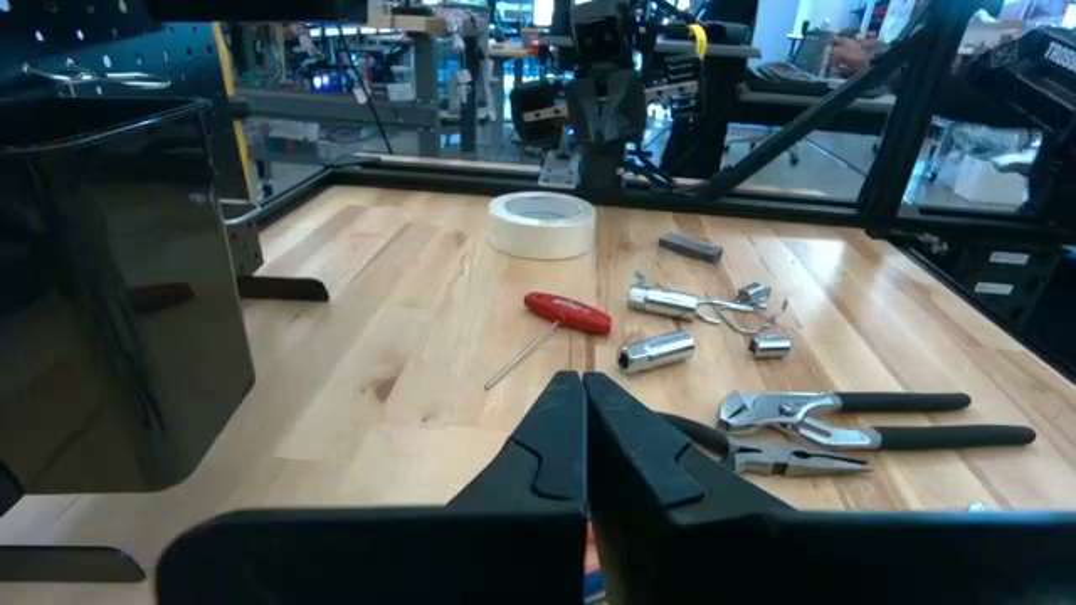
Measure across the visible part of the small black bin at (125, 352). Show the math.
Actual size ≈ 15.2 cm
Edge pixels: (126, 99), (126, 489)
Size in pixels = 489 - 99 = 390 px
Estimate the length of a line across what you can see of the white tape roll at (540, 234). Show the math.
Actual size ≈ 11.1 cm
Edge pixels: (488, 226), (594, 226)
Size in pixels = 594 - 488 = 106 px
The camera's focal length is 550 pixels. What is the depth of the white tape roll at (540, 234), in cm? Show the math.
Depth = focal length · actual size / size in pixels = 550 · 11.1 / 106 = 57.6 cm
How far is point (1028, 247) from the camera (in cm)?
68.9
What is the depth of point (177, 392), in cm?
20.4
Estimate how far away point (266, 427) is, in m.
0.316
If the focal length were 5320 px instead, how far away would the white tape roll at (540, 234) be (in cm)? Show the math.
Depth = focal length · actual size / size in pixels = 5320 · 11.1 / 106 = 557.1 cm
